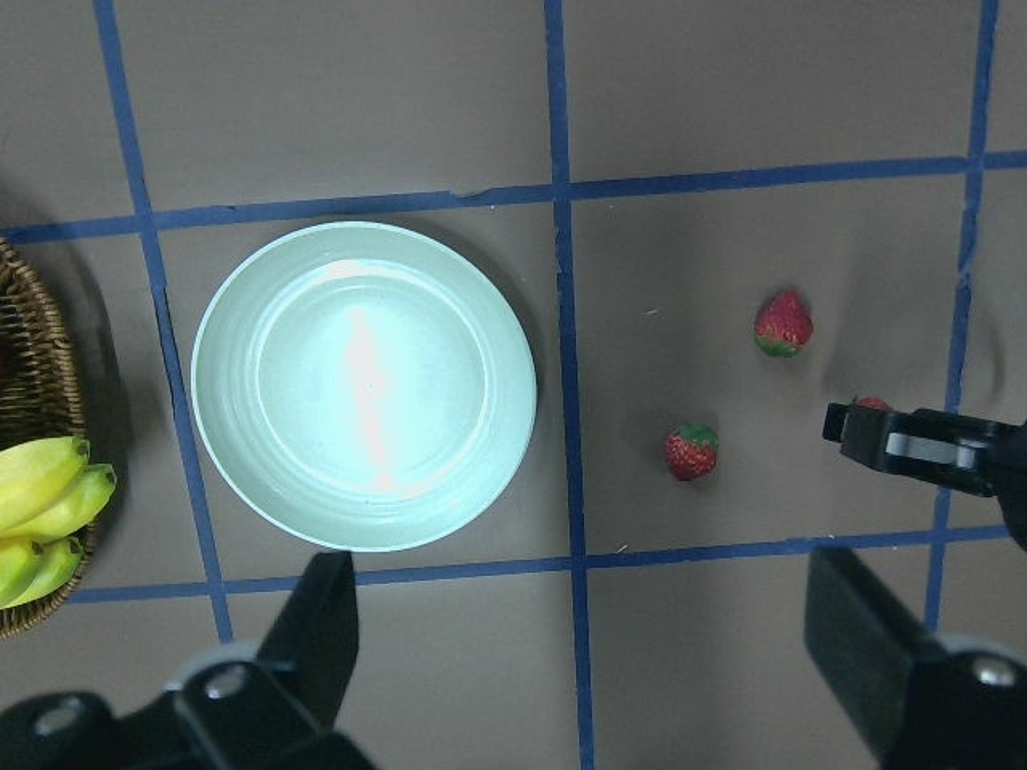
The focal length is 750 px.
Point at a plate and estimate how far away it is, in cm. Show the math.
Location: (365, 372)
Endpoints: (191, 387), (535, 387)
Apparent size = 535 − 191 = 344 px
Physical size ≈ 19.7 cm
Distance = focal length × physical size / apparent size = 750 × 19.7 / 344 = 43.0 cm
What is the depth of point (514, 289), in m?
0.444
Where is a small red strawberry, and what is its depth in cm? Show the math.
Location: (690, 448)
Endpoints: (691, 425), (691, 480)
Apparent size = 480 − 425 = 55 px
Physical size ≈ 3.3 cm
Distance = focal length × physical size / apparent size = 750 × 3.3 / 55 = 45.0 cm
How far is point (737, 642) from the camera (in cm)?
51.4
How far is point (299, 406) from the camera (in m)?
0.452
